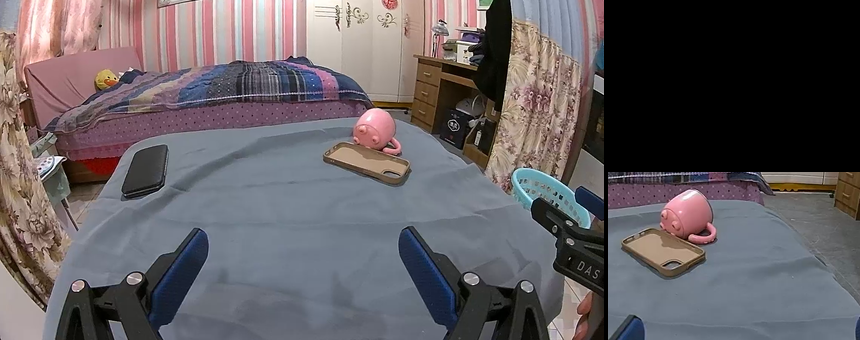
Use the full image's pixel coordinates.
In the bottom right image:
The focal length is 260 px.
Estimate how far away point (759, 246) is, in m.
0.420
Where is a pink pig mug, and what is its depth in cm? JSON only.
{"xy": [687, 214], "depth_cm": 41.8}
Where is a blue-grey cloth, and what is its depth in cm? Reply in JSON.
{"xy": [730, 291], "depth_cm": 31.3}
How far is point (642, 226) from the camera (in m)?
0.468
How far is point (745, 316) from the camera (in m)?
0.276
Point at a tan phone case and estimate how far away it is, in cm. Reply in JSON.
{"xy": [663, 252], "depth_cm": 39.1}
